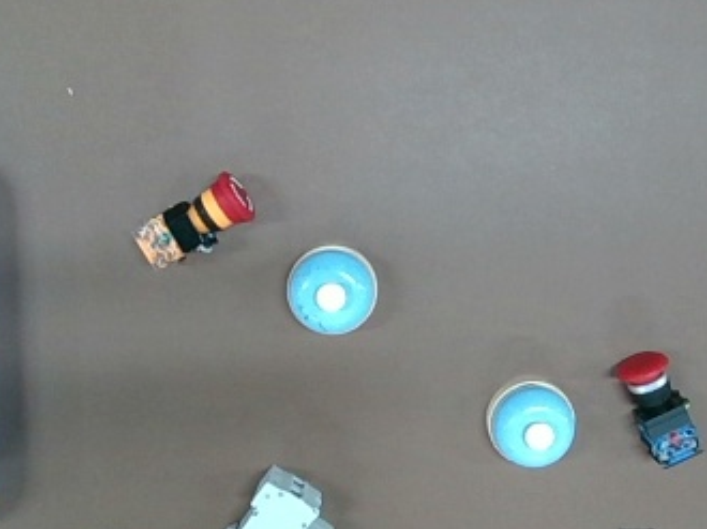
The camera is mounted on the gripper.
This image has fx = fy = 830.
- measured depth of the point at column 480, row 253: 0.595 m
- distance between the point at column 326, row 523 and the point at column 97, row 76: 0.358 m
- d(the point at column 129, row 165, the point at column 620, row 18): 0.363 m
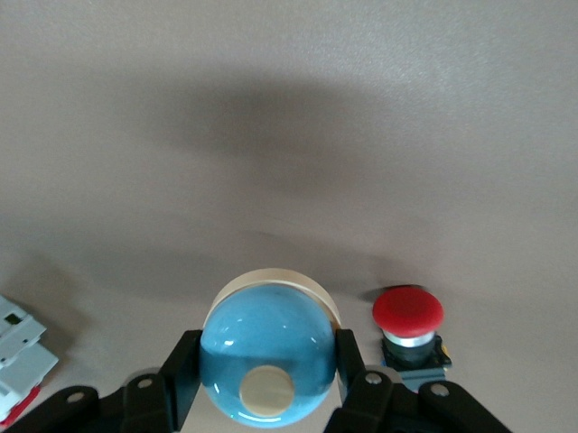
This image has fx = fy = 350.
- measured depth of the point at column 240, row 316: 0.134 m
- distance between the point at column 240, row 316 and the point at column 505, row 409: 0.213 m
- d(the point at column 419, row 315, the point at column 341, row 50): 0.142 m
